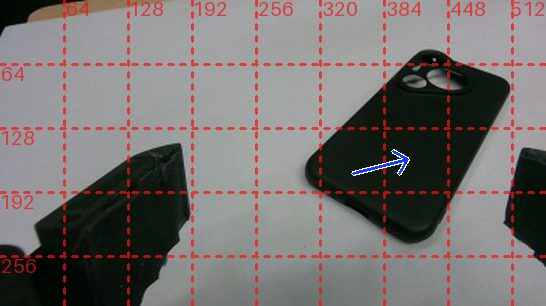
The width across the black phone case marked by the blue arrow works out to 7.6 centimeters.
